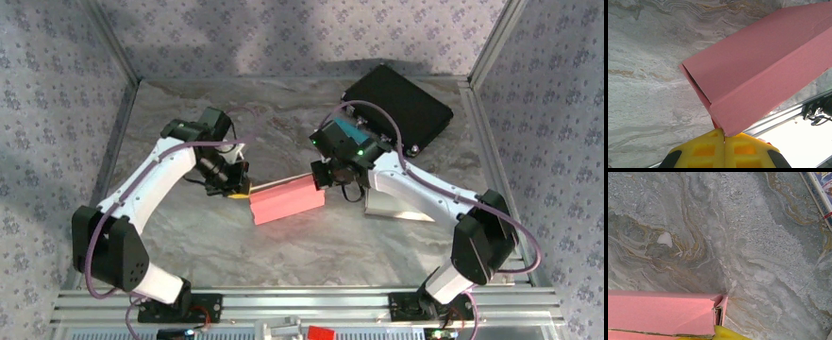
Query: The distance from the gripper fingertips to the printed card pack @ (831, 189) is what in meters?
Result: 0.206
